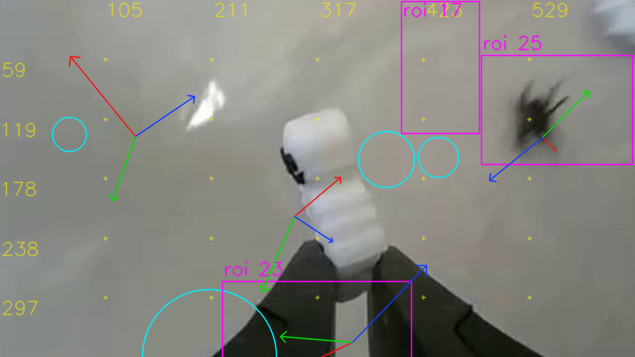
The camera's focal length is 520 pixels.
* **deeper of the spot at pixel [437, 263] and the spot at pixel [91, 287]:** The spot at pixel [437, 263]
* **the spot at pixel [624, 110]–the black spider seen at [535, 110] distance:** 5.8 cm
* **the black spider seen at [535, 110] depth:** 23.2 cm
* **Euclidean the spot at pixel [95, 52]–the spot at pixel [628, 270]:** 27.2 cm
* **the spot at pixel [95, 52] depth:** 15.8 cm
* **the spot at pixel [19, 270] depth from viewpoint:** 15.8 cm
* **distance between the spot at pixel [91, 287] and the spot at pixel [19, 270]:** 2.2 cm
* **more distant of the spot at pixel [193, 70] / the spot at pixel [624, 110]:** The spot at pixel [624, 110]
